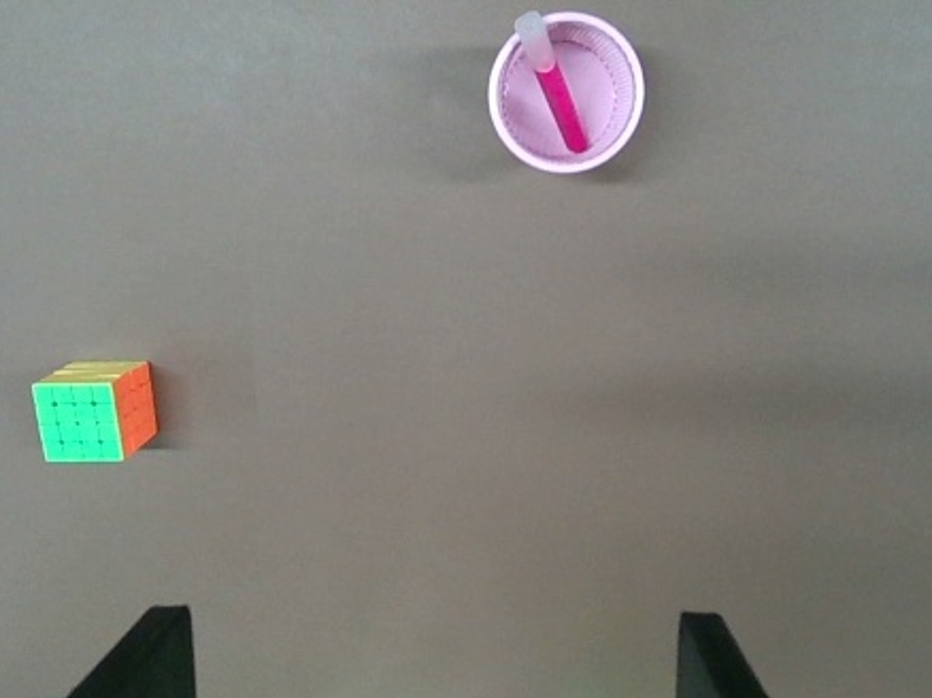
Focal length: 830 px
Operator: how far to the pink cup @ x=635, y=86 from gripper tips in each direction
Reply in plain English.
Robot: 0.096 m to the right, 0.187 m up and 0.332 m forward, gripper frame.
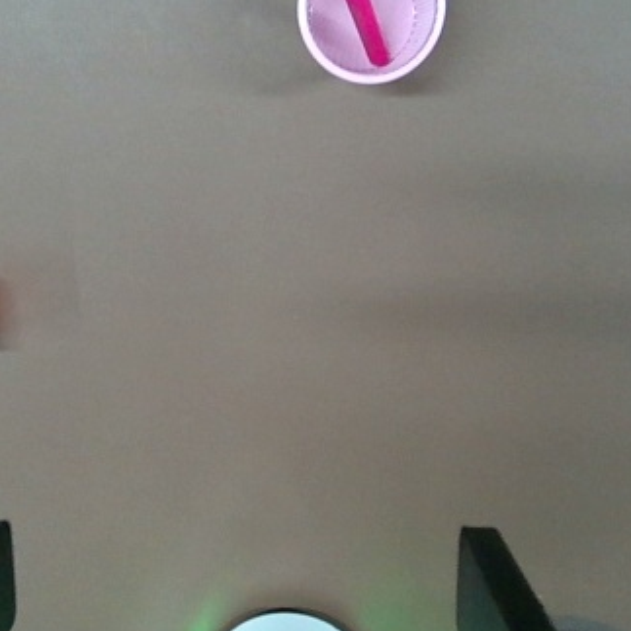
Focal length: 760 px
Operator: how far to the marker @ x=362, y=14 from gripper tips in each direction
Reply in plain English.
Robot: 0.062 m to the right, 0.211 m up and 0.353 m forward, gripper frame.
